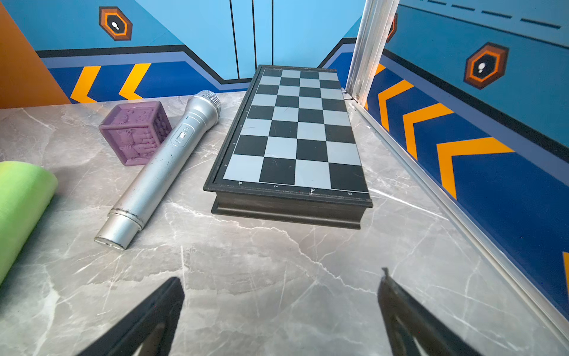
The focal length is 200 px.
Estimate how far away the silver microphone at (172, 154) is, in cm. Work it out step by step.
True span ≈ 22.3 cm
Opposite edges: (108, 245), (215, 94)
Span in pixels = √((215 - 108)² + (245 - 94)²) = 185 px
Distance = focal length · true span / span in pixels = 200 · 22.3 / 185 = 24.1 cm
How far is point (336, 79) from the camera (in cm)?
36.4
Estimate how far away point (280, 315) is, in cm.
15.5
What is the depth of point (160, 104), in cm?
26.5
